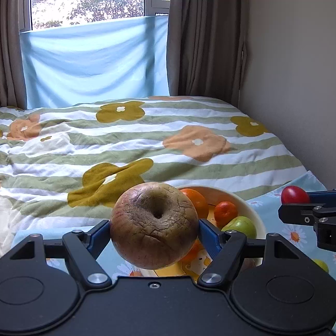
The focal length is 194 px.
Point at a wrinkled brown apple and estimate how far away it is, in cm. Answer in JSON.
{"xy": [154, 225], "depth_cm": 12.2}
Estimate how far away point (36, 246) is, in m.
0.079
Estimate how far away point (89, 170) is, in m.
0.679
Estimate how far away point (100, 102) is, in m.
1.099
